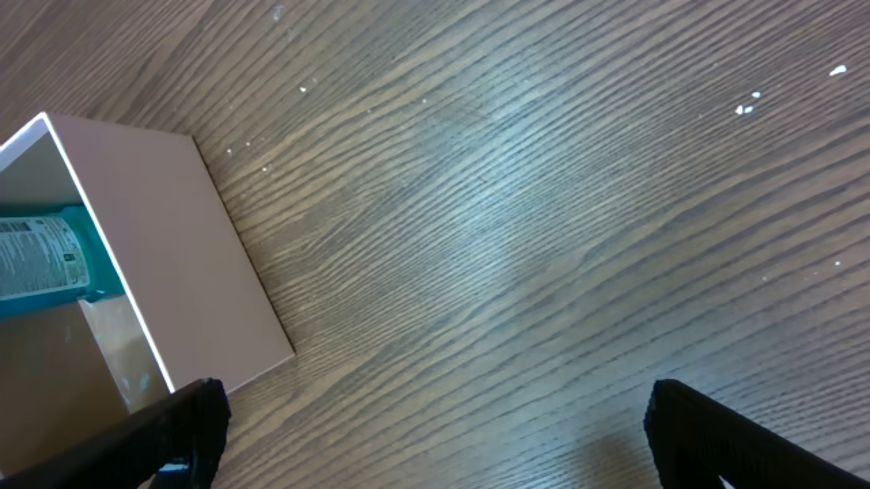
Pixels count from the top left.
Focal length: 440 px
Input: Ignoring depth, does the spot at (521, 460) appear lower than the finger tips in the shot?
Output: yes
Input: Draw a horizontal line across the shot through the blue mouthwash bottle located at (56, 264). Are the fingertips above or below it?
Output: below
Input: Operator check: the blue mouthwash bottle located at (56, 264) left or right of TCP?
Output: left
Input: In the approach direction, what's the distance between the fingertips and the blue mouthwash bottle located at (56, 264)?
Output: 197 millimeters
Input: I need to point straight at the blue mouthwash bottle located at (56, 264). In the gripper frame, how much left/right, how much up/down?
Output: 263 millimeters left; 69 millimeters down
